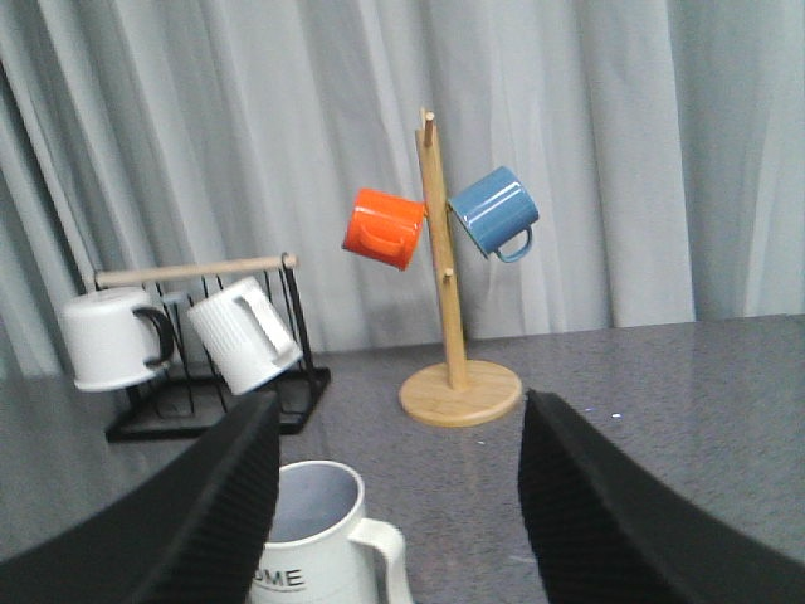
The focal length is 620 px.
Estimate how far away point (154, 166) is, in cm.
80.3
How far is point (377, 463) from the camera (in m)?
0.58
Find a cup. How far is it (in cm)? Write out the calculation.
Pixel: (496, 208)
Edge pixels: (472, 237), (531, 197)
Size in pixels = √((531 − 472)² + (237 − 197)²) = 71 px
True size ≈ 6.8 cm
Distance from the camera = focal length × true size ÷ size in pixels = 620 × 6.8 ÷ 71 = 59.4 cm
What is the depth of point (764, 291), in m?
0.73
